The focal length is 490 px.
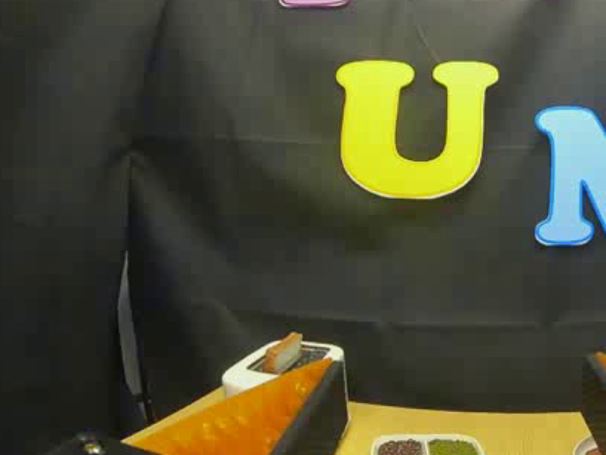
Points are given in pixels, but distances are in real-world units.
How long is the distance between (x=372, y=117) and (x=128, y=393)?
90.9 cm

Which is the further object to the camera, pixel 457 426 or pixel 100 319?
pixel 100 319

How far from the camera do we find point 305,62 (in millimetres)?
961

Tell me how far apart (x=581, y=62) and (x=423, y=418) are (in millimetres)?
824

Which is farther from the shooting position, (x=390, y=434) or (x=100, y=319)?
(x=100, y=319)

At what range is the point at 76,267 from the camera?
3.035 feet

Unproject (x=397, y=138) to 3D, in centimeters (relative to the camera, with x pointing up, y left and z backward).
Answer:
(19.3, -17.6, -89.4)

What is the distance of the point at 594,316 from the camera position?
74.5cm

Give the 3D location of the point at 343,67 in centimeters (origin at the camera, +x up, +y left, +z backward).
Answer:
(36.8, -6.8, -93.5)

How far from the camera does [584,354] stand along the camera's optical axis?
746mm

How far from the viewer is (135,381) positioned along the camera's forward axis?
42.22 inches

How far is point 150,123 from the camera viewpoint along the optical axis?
41.41 inches

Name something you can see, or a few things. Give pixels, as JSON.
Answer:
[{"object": "white toaster", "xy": [248, 378]}]

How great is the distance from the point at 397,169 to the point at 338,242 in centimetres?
19.1

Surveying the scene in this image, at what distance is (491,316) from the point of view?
0.81 meters

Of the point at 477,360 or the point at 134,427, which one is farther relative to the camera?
the point at 134,427

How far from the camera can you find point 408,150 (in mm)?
885

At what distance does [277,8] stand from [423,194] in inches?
23.07
